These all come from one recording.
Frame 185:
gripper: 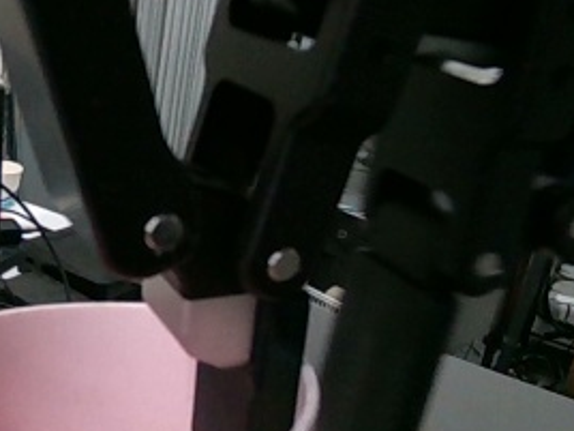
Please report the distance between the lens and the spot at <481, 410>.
110.8 cm

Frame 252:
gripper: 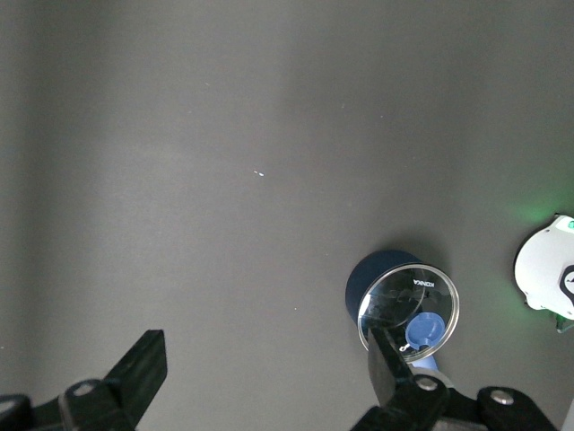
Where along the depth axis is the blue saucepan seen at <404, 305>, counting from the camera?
53.4 cm

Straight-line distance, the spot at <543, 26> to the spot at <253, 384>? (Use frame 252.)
76.7 cm

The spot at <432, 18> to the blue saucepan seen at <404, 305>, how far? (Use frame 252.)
43.8 cm

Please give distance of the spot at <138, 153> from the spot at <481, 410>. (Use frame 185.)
106.8 cm

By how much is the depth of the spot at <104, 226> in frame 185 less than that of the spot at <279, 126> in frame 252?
42.0 cm

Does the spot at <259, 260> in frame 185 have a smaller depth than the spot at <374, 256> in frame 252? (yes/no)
yes

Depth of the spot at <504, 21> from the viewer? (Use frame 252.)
53.8 cm

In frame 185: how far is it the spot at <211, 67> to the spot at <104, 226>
3.7 cm

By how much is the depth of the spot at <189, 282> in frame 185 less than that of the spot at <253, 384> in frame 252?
50.4 cm

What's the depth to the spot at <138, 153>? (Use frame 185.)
10.5 cm

